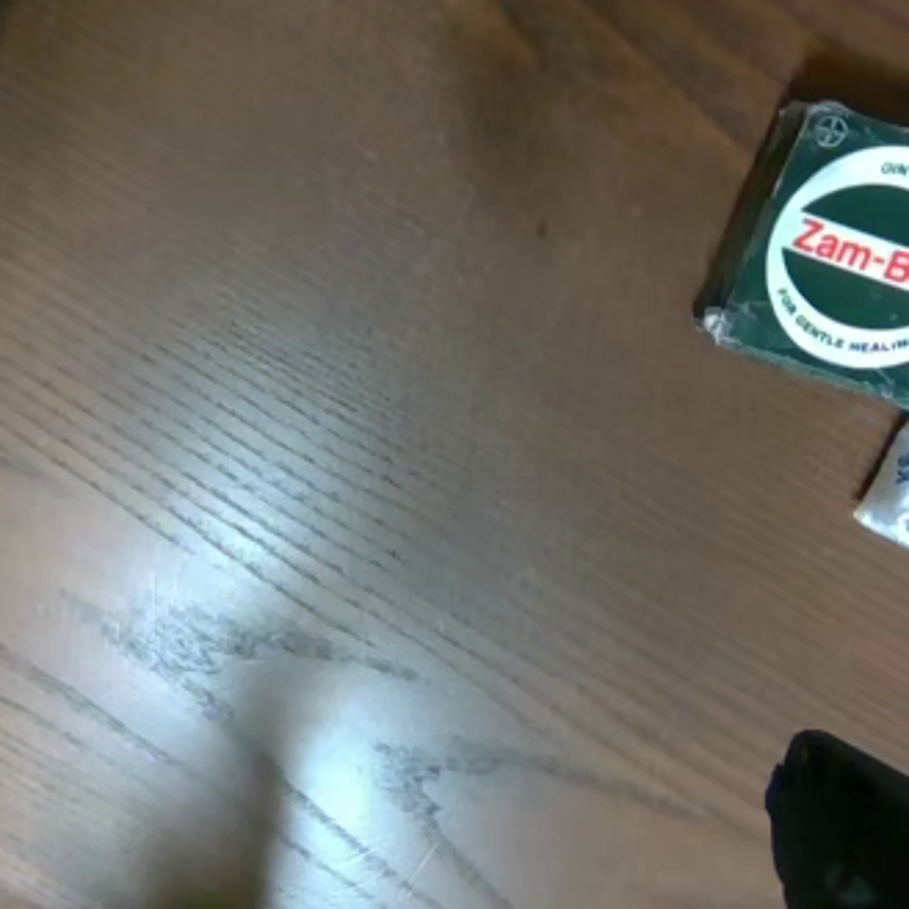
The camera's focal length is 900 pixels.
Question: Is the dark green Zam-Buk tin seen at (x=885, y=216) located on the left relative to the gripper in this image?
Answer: Nope.

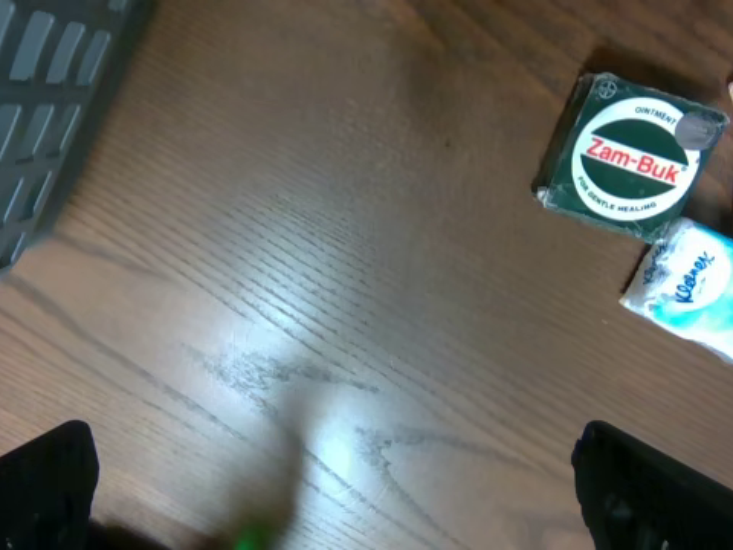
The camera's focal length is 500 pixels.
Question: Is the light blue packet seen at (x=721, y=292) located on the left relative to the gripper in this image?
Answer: Nope.

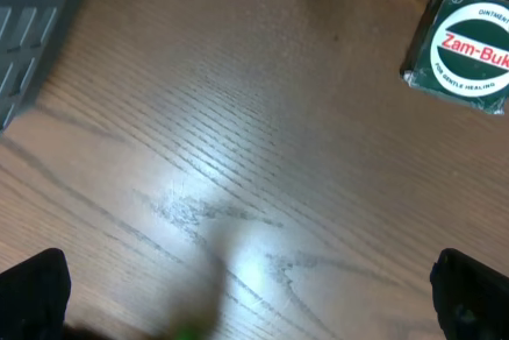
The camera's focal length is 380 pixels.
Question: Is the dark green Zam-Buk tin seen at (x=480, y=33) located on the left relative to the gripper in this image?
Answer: Nope.

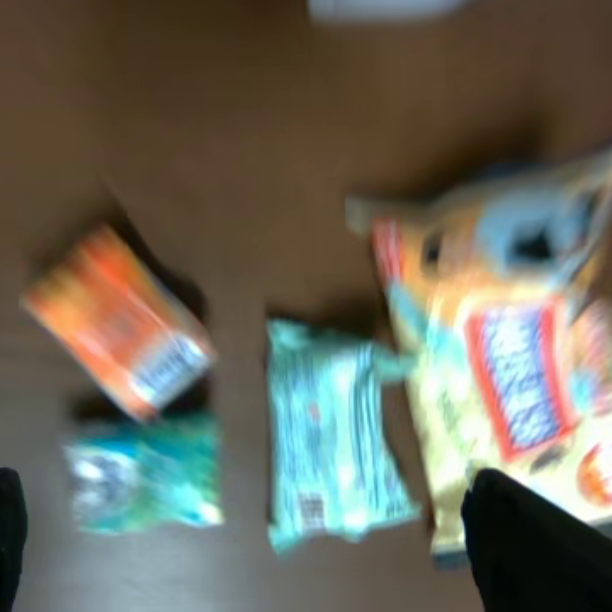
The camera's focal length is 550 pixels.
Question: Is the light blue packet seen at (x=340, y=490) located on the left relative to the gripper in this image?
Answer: Nope.

